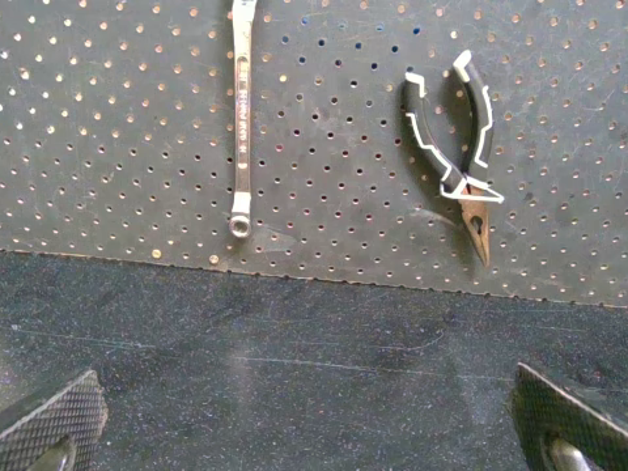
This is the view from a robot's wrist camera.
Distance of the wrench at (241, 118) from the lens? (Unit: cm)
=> 31.5 centimeters.
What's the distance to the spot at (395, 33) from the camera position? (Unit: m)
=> 0.294 meters.
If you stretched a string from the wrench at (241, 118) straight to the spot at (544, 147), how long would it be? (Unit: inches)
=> 9.1 inches.
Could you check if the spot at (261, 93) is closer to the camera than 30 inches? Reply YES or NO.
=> YES.
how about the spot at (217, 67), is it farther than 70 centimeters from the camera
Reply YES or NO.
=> NO.
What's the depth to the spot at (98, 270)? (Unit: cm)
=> 36.8 centimeters.
